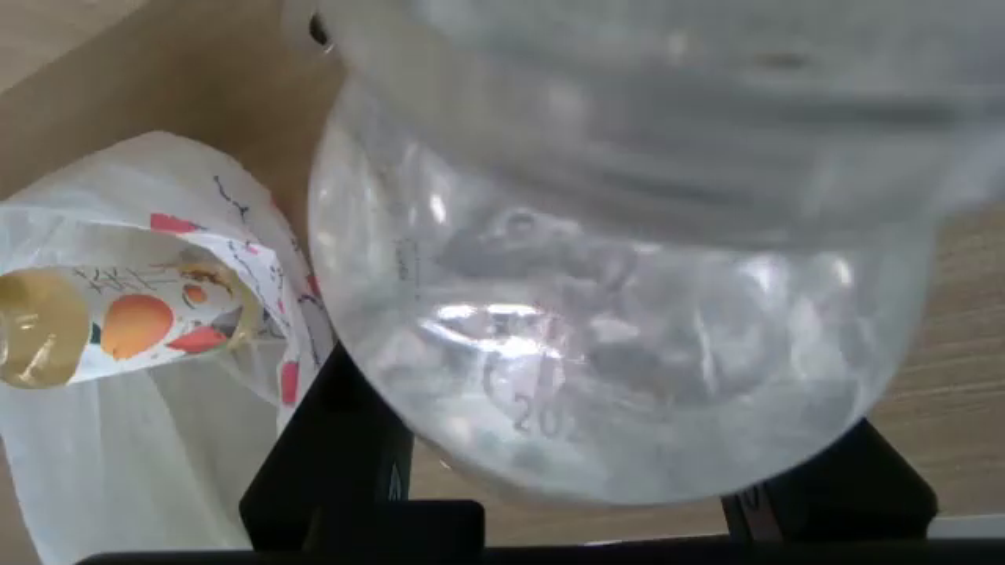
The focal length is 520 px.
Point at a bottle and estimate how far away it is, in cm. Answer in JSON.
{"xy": [96, 320], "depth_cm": 27.9}
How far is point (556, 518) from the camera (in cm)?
32.7
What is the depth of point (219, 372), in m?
0.416
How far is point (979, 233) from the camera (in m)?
0.248
